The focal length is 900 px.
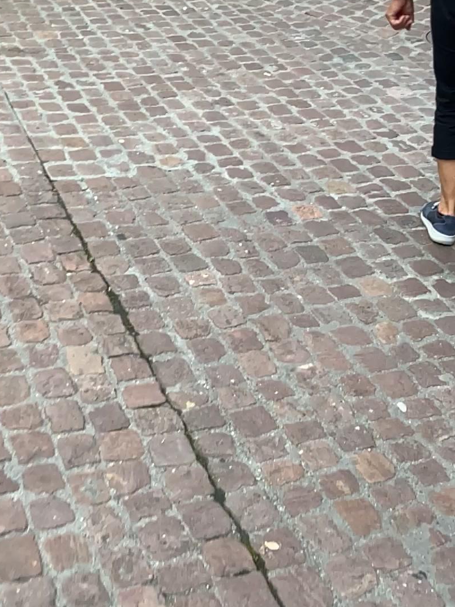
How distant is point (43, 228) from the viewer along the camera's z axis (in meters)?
2.78

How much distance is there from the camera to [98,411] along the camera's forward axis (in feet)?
7.00

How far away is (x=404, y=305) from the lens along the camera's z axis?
8.70 feet

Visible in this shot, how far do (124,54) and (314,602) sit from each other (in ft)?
9.77

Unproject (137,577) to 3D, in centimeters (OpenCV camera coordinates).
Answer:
(-18, 53, 176)

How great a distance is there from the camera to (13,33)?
4193 mm

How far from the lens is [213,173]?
3.22 m

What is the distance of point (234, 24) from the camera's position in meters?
4.56

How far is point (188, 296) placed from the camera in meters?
2.58

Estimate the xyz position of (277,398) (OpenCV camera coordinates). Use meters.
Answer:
(0.12, 0.23, 2.25)

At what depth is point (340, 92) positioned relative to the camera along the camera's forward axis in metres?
3.94

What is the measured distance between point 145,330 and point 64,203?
2.36 ft

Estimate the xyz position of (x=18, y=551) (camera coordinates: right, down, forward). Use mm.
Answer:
(-410, 485, 1765)

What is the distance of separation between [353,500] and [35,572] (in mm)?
701

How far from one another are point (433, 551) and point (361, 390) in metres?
0.51

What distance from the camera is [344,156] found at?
3428mm

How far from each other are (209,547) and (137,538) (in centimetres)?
15
